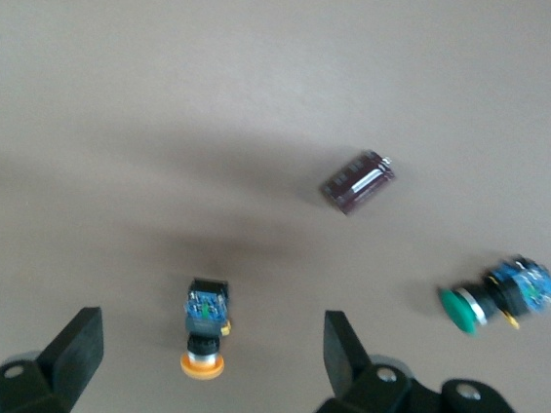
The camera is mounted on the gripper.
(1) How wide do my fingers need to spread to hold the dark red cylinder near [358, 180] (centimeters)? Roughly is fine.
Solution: 3 centimeters
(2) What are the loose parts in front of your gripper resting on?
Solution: They are resting on a plain, light grey surface.
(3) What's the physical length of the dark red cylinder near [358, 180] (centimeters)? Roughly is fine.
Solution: 6 centimeters
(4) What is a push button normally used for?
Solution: It is pressed by hand to switch or trigger something in an electrical circuit.
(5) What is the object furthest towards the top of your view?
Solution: A dark red cylinder, probably a capacitor.
